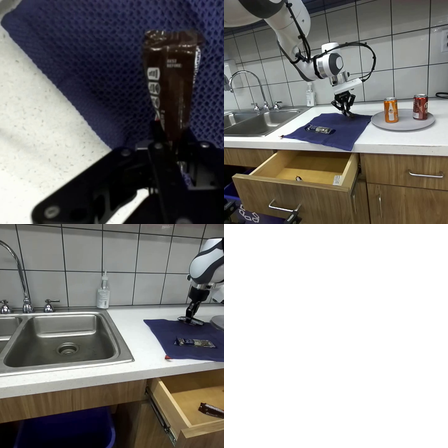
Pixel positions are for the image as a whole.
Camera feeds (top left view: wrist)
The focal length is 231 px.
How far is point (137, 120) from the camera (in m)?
0.19
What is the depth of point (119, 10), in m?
0.15
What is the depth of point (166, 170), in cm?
9.9
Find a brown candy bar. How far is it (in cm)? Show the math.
Position in the image: (175, 76)
Edges: (166, 134), (172, 31)
Span in the image = sqrt((172 - 166)**2 + (134 - 31)**2) = 103 px
True span ~ 6.1 cm
Depth = focal length * true span / span in the image = 231 * 6.1 / 103 = 13.7 cm
